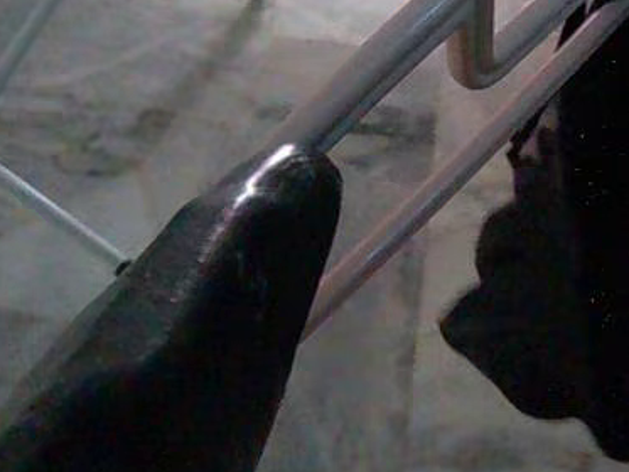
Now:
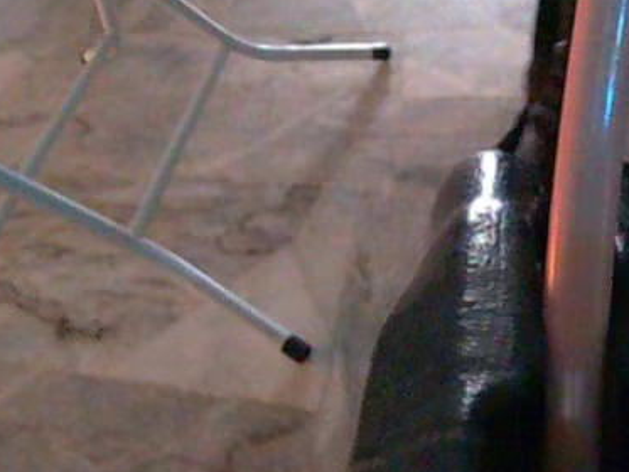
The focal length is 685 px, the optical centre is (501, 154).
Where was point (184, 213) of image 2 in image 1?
[19, 125]
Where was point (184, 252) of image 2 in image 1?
[15, 166]
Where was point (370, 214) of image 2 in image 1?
[224, 148]
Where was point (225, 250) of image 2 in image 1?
[62, 168]
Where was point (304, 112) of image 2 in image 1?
[165, 36]
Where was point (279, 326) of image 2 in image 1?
[115, 249]
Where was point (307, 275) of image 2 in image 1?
[151, 202]
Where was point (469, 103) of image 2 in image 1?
[339, 49]
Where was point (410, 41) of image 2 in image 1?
out of view
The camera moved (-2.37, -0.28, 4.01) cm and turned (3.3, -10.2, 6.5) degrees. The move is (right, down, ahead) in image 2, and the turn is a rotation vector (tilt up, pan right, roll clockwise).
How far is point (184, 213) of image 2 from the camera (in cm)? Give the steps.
In image 1: (19, 125)
Lens distortion: small
Without the rotation = (19, 125) rotated by (-3.3, 10.2, -6.5) degrees = (184, 208)
Parallax in y = 208 - 213 = -5 px, too small to triangulate
Estimated depth ~ 98.2 cm
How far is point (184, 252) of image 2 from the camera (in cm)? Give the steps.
In image 1: (15, 166)
Lens distortion: small
Without the rotation = (15, 166) rotated by (-3.3, 10.2, -6.5) degrees = (183, 246)
Parallax in y = 246 - 252 = -6 px, too small to triangulate
Estimated depth ~ 94.2 cm
